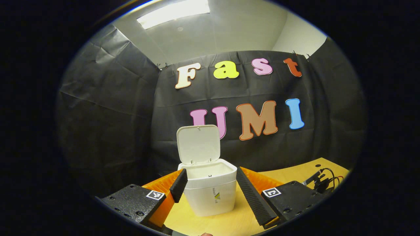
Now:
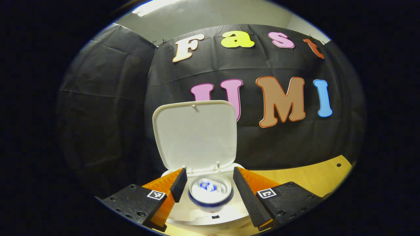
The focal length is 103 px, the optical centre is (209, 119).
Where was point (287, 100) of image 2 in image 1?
[261, 120]
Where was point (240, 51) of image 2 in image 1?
[227, 81]
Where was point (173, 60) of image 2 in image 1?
[175, 87]
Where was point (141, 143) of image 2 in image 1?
[148, 152]
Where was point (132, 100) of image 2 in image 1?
[143, 117]
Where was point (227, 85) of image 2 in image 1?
[217, 111]
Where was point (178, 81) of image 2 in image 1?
[179, 105]
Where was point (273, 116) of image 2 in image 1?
[249, 132]
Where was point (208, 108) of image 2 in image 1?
[203, 130]
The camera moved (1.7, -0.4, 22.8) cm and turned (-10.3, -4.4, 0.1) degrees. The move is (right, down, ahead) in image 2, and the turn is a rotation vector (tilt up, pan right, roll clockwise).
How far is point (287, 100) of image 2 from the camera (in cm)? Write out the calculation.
Match in image 1: (261, 120)
Lens distortion: too large to triangulate
Depth by eye: about 43.5 cm
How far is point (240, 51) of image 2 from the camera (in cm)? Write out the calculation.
Match in image 1: (227, 81)
Lens distortion: too large to triangulate
Depth by eye: about 49.9 cm
